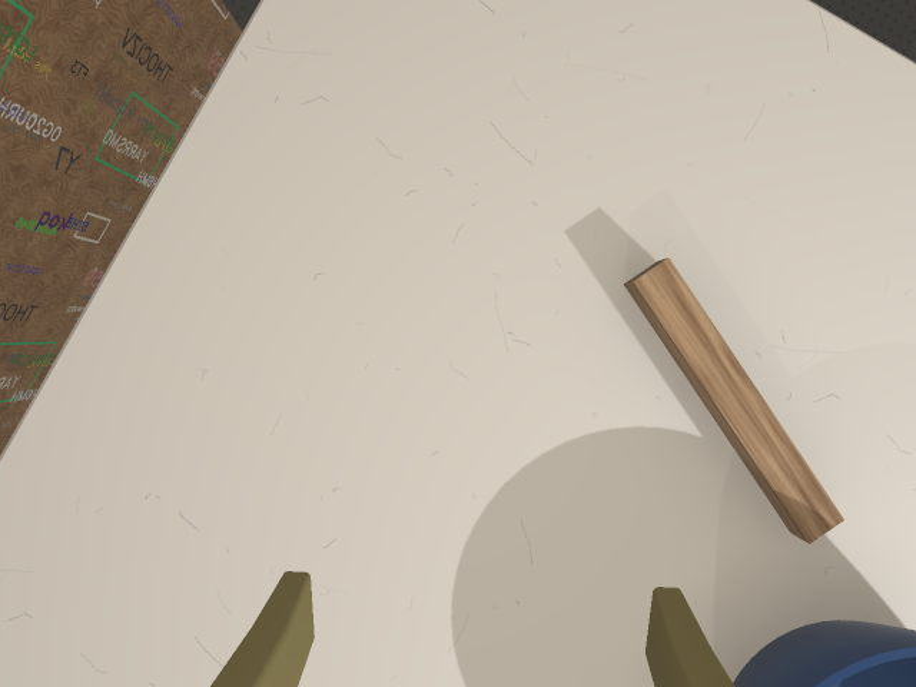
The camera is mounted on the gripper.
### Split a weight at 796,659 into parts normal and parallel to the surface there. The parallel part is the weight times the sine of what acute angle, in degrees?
76

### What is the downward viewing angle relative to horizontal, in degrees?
89

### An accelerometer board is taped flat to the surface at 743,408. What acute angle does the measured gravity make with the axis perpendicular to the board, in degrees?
0

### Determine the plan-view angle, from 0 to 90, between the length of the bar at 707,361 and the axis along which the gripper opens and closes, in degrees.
54

